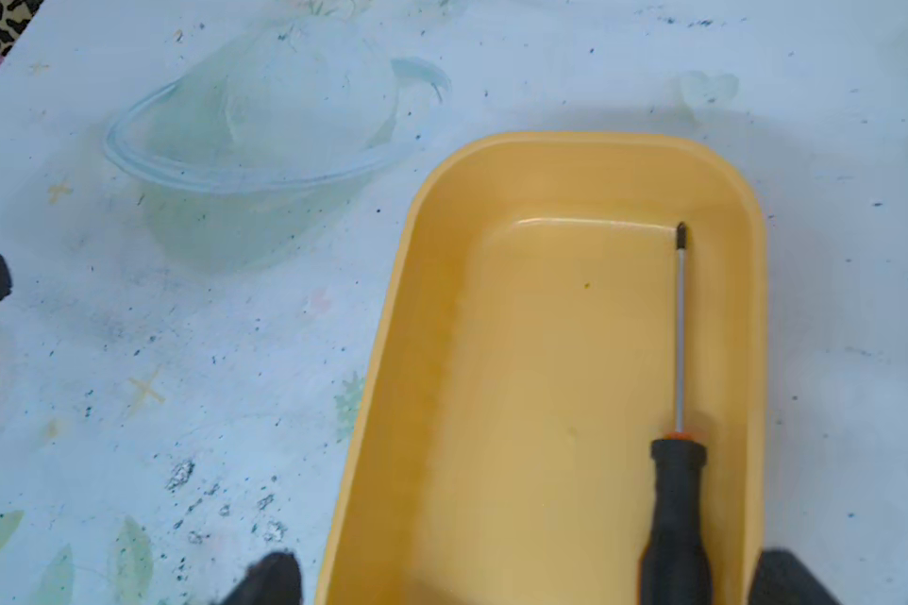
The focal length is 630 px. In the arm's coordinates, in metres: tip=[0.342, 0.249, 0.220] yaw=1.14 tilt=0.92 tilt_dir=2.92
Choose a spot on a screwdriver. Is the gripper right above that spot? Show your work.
Screwdriver: pixel (678, 477)
Spot straight below the gripper: (644, 538)
Gap right in the picture ≈ 0.015 m
Gap up in the picture ≈ 0.022 m
Picture right, in the arm's axes = (cos(yaw), sin(yaw)) = (cos(1.14), sin(1.14)) = (0.418, 0.909)
Picture up, in the arm's axes = (-sin(yaw), cos(yaw)) = (-0.909, 0.418)
Move = gap right × picture right + gap up × picture up = 0.015 × (0.418, 0.909) + 0.022 × (-0.909, 0.418) = (-0.014, 0.023) m
Target = tip + move = (0.342, 0.249) + (-0.014, 0.023) = (0.328, 0.272) m
Length of the move = √((-0.014)² + 0.023²) = 0.027 m
Lined up (within 0.02 m)? 0.027 ≥ 0.02, so no
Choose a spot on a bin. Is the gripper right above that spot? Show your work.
Bin: pixel (519, 409)
Spot straight below the gripper: (644, 538)
Gap right in the picture ≈ -0.060 m
Gap up in the picture ≈ 0.055 m
Picture right, in the arm's axes = (cos(yaw), sin(yaw)) = (cos(1.14), sin(1.14)) = (0.418, 0.909)
Picture up, in the arm's axes = (-sin(yaw), cos(yaw)) = (-0.909, 0.418)
Move = gap right × picture right + gap up × picture up = -0.060 × (0.418, 0.909) + 0.055 × (-0.909, 0.418) = (-0.075, -0.032) m
Target = tip + move = (0.342, 0.249) + (-0.075, -0.032) = (0.267, 0.217) m
Length of the move = √((-0.075)² + (-0.032)²) = 0.082 m
Lined up (within 0.02 m)? 0.082 ≥ 0.02, so no
